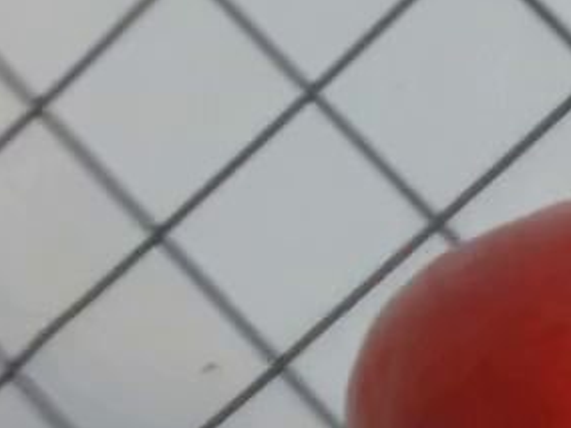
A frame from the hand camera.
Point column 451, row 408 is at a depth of 3.9 inches.
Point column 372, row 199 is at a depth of 10.3 inches.
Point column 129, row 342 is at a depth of 10.6 inches.
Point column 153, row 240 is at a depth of 10.6 inches.
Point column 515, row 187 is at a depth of 10.0 inches.
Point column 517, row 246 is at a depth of 4.3 inches.
